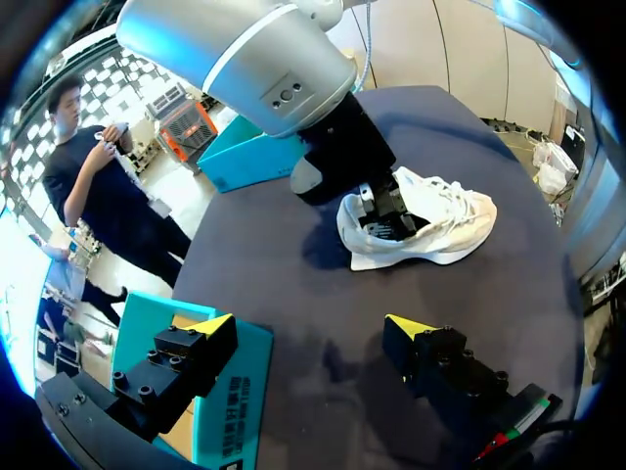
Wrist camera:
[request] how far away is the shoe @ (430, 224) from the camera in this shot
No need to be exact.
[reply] About 24 cm from the camera.
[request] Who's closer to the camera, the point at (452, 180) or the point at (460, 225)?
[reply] The point at (460, 225) is nearer.
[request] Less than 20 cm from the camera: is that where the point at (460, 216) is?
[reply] no
